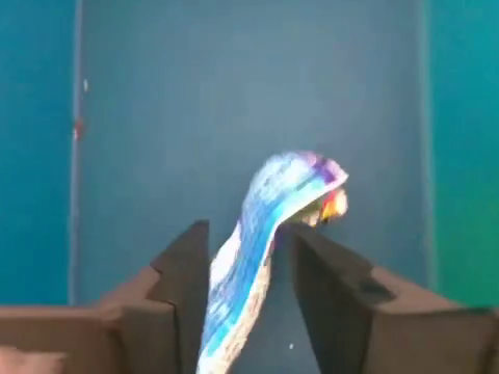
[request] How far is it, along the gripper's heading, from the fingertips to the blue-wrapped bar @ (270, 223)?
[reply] 0.9 cm
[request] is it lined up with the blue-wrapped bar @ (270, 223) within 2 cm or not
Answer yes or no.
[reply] Yes
